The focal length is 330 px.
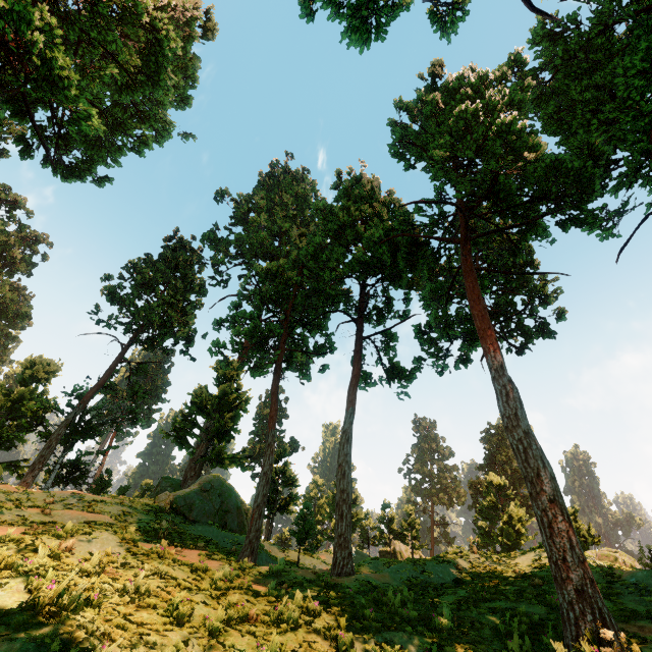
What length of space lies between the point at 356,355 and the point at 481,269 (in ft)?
29.4

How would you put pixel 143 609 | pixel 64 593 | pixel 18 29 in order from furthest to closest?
pixel 18 29, pixel 143 609, pixel 64 593

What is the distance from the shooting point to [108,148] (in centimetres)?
2139

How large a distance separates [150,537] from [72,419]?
57.7 ft

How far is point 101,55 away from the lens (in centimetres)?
2227

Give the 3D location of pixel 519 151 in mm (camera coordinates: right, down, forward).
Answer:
(8425, -7625, 14227)

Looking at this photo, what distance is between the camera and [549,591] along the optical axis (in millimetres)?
10820

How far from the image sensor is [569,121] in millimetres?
17094

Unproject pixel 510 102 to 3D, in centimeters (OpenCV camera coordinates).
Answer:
(761, -921, 1342)

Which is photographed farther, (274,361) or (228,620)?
(274,361)

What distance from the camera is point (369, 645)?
7.20 meters

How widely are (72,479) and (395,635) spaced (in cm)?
3336

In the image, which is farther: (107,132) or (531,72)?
(107,132)

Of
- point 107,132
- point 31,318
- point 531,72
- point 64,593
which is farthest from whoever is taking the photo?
point 31,318

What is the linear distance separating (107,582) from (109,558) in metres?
1.67

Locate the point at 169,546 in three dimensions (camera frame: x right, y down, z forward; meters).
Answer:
(-6.61, 9.32, 13.77)

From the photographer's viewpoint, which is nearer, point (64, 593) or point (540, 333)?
point (64, 593)

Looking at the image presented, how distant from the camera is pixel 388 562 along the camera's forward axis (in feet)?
59.9

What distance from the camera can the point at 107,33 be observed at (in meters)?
12.7

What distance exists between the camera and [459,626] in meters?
8.85

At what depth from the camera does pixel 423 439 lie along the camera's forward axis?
69.7 metres

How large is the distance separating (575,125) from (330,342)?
59.5ft

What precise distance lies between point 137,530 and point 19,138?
85.2 feet
